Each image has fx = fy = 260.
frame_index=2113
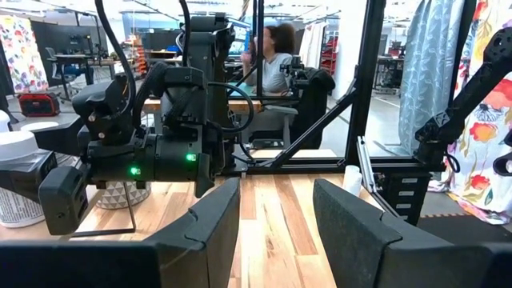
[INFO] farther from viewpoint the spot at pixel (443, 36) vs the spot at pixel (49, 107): the spot at pixel (49, 107)
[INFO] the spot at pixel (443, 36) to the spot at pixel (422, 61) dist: 249 mm
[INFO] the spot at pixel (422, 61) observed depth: 2441 mm
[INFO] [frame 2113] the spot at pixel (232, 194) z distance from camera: 87 mm
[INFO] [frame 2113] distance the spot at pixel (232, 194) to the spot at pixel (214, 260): 26 mm
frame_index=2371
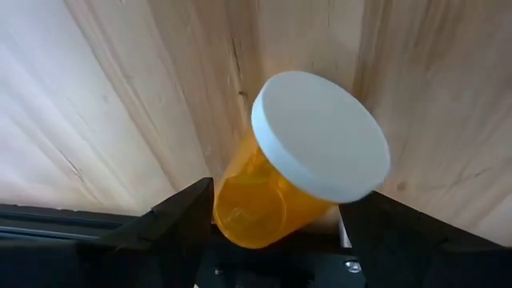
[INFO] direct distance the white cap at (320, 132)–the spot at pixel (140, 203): 170 mm
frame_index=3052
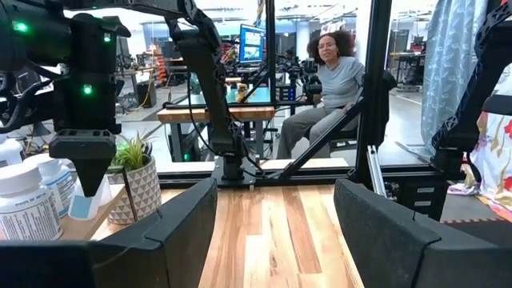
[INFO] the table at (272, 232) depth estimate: 544 mm
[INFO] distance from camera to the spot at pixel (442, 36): 2533 mm
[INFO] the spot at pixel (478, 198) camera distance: 2179 mm
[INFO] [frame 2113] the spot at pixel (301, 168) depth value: 737 mm
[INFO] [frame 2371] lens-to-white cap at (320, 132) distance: 78 mm
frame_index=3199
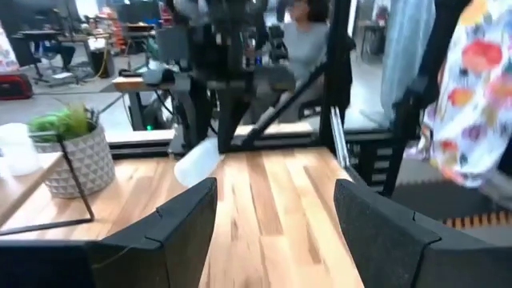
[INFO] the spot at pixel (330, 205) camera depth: 503 mm
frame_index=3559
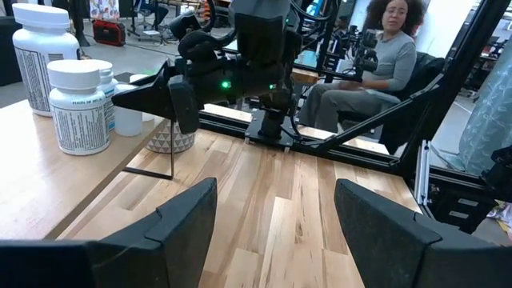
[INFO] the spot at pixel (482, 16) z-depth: 493 mm
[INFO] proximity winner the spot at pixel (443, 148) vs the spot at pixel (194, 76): the spot at pixel (194, 76)
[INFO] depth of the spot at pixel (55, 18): 302 mm
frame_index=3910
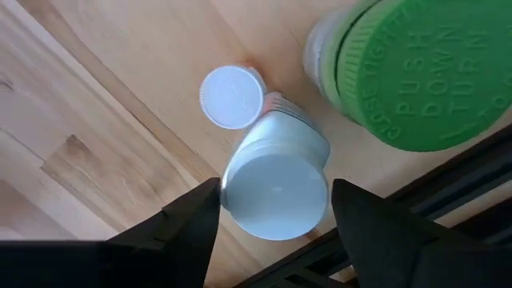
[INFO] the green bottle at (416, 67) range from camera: 68 mm
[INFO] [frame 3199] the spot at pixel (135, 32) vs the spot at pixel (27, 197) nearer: the spot at pixel (27, 197)
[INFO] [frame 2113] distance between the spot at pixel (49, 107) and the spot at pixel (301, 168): 4362 mm
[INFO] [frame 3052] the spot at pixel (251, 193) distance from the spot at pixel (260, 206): 70 mm
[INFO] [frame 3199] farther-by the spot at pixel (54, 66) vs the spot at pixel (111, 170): 4115 mm
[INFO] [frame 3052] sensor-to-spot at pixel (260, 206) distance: 638 mm
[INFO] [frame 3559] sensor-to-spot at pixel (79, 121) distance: 267 mm
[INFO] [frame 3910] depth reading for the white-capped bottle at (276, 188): 100 mm
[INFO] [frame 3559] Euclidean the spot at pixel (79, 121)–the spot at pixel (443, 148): 3644 mm
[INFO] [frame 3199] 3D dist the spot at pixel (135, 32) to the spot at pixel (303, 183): 5333 mm
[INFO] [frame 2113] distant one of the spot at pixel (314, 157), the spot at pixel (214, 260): the spot at pixel (314, 157)
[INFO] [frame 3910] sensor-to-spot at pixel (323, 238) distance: 208 mm
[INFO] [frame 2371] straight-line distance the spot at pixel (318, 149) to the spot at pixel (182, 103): 79 mm
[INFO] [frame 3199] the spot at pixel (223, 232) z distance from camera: 441 mm
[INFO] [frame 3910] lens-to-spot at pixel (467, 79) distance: 68 mm
